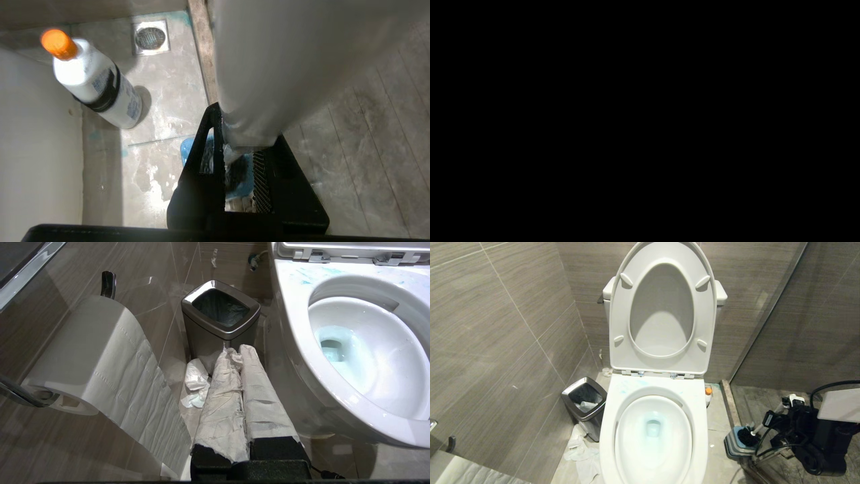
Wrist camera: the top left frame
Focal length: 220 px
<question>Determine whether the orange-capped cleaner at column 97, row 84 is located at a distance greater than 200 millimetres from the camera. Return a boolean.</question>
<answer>True</answer>
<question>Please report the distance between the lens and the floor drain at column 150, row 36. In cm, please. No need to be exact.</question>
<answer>Estimated at 58 centimetres.</answer>
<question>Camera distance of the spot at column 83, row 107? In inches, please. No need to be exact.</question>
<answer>Somewhere near 20 inches.</answer>
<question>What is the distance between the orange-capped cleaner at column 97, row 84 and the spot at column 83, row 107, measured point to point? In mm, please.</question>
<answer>Roughly 238 millimetres in a straight line.</answer>
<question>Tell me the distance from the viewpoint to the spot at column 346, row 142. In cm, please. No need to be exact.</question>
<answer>About 51 centimetres.</answer>
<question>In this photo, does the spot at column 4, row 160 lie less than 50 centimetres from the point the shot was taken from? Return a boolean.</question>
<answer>True</answer>
